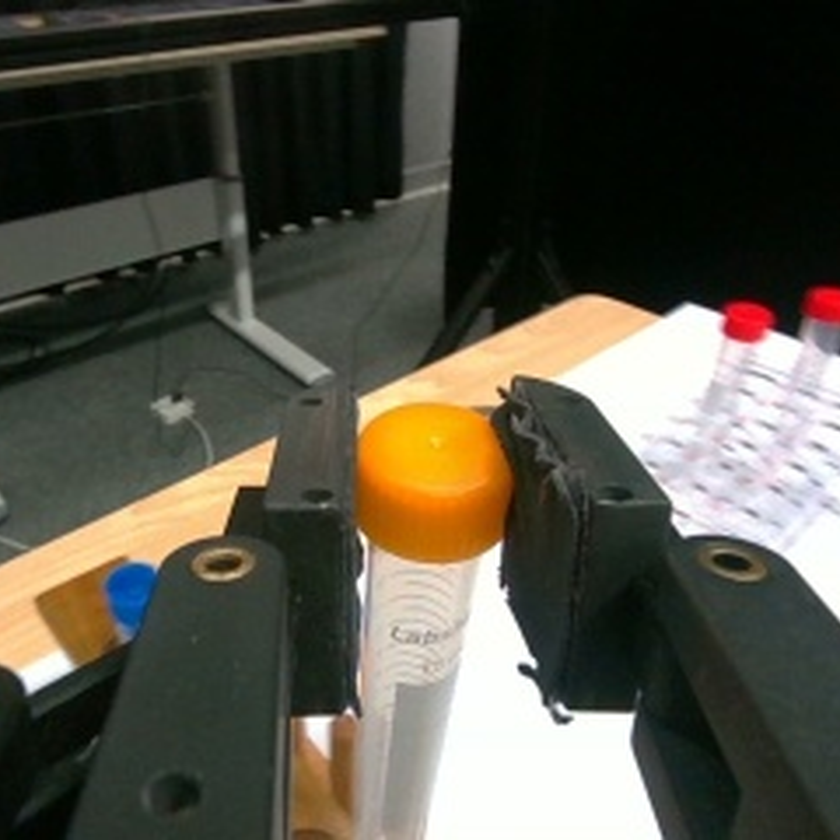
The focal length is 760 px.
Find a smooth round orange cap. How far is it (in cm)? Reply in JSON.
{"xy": [428, 460], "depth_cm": 8.7}
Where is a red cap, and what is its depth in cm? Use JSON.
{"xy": [831, 306], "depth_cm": 36.8}
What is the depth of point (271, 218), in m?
2.423
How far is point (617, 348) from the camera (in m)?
0.596
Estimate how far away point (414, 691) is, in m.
0.107
